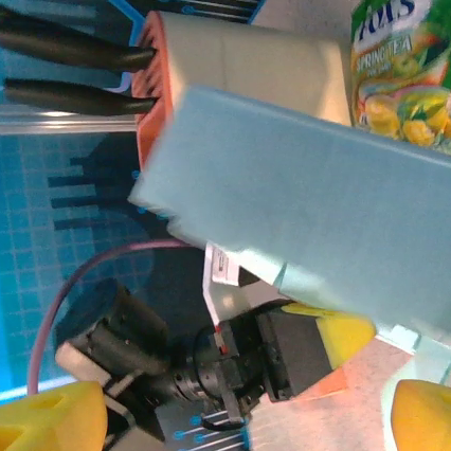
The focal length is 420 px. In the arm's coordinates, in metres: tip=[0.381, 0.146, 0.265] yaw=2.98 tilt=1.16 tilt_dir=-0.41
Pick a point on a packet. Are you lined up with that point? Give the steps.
Packet: pixel (403, 31)
Where the gripper would land if lowered straight down: right of the picture
Error right in the picture ≈ -0.178 m
Error up in the picture ≈ 0.139 m
Picture right, in the arm's axes = (cos(yaw), sin(yaw)) = (cos(2.98), sin(2.98)) = (-0.987, 0.161)
Picture up, in the arm's axes = (-sin(yaw), cos(yaw)) = (-0.161, -0.987)
Move = error right × picture right + error up × picture up = -0.178 × (-0.987, 0.161) + 0.139 × (-0.161, -0.987) = (0.153, -0.166) m
Target = tip + move = (0.381, 0.146) + (0.153, -0.166) = (0.534, -0.020) m
Distance to move = √(0.153² + (-0.166)²) = 0.226 m
Lined up (within 0.02 m)? 0.226 ≥ 0.02, so no
